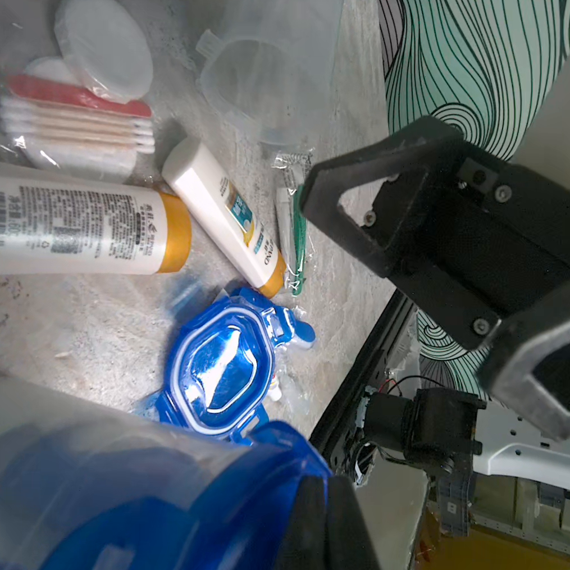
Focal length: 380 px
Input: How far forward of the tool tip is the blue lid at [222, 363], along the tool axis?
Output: In the pointing direction, the distance still to close between the jaws and the blue lid at [222, 363] is 14.9cm.
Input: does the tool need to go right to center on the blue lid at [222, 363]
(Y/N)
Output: N.
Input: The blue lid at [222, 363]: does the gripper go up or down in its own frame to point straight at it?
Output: In the gripper's frame, pointing straight at the blue lid at [222, 363] requires the gripper to move down.
